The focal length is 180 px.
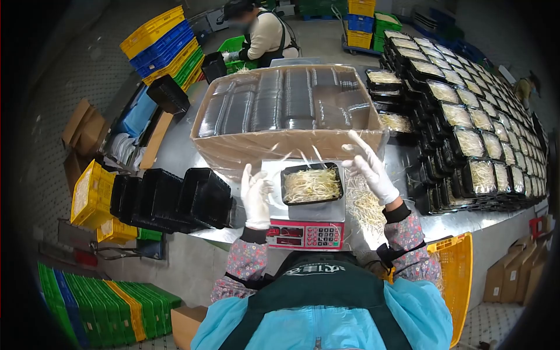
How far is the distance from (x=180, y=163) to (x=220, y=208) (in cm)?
42.7

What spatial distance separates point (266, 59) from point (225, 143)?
88.2cm

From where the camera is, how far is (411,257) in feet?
0.947

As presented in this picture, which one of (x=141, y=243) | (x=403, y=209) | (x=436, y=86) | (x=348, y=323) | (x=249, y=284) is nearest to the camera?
(x=348, y=323)

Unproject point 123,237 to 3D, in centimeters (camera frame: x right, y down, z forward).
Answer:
(-134.3, 52.9, 93.5)

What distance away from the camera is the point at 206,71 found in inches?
37.51

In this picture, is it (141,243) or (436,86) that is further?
(141,243)

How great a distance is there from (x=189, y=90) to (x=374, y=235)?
163.5 cm

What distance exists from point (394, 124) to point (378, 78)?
23.0 centimetres

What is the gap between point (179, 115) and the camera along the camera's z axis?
1031 mm

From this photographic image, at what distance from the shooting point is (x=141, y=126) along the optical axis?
6.520 feet

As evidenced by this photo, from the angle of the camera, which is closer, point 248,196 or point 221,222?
point 248,196

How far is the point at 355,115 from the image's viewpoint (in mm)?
630

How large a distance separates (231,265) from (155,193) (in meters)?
0.404

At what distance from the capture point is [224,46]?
1.333 m

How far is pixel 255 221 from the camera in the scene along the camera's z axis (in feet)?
1.321

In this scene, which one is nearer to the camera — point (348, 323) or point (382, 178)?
point (348, 323)

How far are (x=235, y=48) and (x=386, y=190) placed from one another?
182.1 centimetres

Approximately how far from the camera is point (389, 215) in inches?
14.04

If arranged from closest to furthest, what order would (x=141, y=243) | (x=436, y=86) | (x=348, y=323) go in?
(x=348, y=323)
(x=436, y=86)
(x=141, y=243)

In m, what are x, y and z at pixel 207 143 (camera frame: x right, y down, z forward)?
(-0.310, -0.116, 0.649)

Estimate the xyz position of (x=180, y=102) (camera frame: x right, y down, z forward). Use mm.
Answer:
(-700, -463, 969)

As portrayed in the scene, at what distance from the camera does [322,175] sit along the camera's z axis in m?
0.529
